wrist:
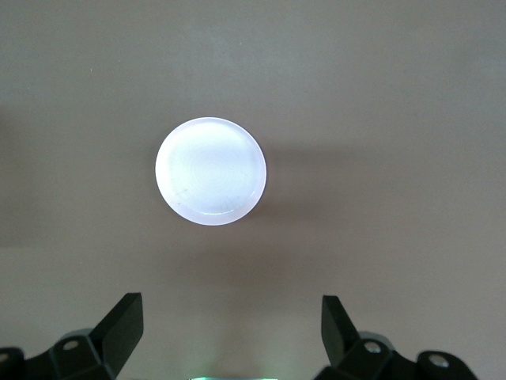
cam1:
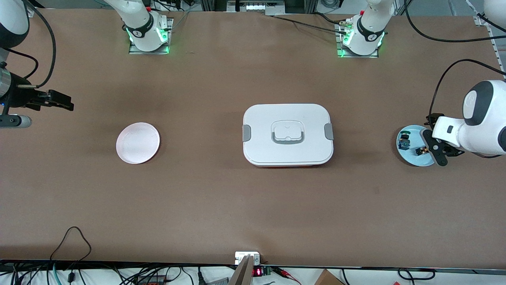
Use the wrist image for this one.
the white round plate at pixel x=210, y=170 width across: 187 millimeters
